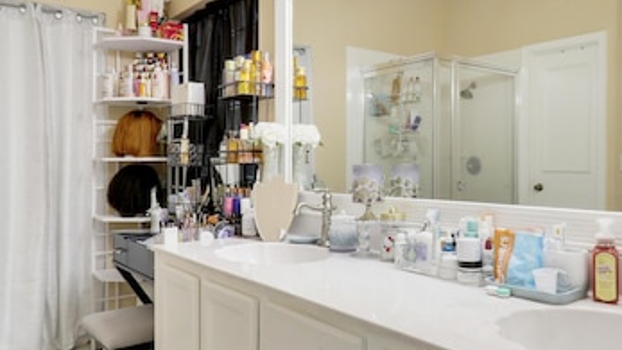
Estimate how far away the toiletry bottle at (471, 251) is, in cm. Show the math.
Edge pixels: (469, 217), (469, 284)
Actual span ≈ 17.8 cm
Span in pixels = 284 - 217 = 67 px
Focal length ≈ 540 px
Depth = focal length × actual span / span in pixels = 540 × 17.8 / 67 = 143.5 cm
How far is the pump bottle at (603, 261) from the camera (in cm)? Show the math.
Edge pixels: (605, 218), (605, 303)
Actual span ≈ 19.7 cm
Span in pixels = 303 - 218 = 85 px
Depth = focal length × actual span / span in pixels = 540 × 19.7 / 85 = 125.2 cm
